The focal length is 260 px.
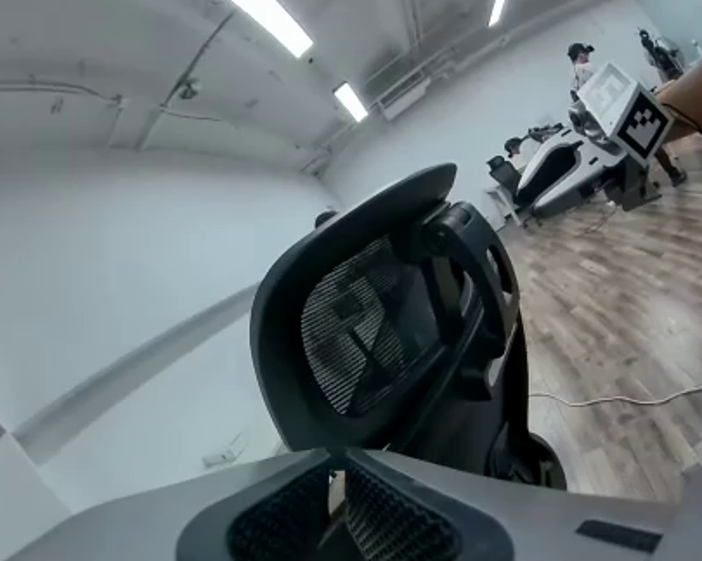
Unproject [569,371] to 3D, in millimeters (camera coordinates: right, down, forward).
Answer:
(1167, 444, 1108)

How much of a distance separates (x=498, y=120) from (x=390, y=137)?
209.7cm

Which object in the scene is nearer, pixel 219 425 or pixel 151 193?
pixel 219 425

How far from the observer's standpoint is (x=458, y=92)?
4471 millimetres

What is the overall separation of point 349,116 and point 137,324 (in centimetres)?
478.0

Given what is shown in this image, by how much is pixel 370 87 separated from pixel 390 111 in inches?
27.06

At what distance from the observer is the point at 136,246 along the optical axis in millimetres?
1368

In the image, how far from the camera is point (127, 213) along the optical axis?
1.430 m

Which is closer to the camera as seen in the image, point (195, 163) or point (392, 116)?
point (195, 163)

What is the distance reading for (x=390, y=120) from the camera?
5.012 m

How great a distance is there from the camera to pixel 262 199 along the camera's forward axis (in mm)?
3107

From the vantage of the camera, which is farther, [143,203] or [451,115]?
[451,115]

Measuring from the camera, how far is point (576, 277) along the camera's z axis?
1.748m

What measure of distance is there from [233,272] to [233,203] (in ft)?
3.185

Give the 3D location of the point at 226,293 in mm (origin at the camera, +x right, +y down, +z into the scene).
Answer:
(-909, 80, 1792)

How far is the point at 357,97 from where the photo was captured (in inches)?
135.46

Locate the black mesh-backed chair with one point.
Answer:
(382, 329)

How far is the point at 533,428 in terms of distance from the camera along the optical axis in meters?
0.974
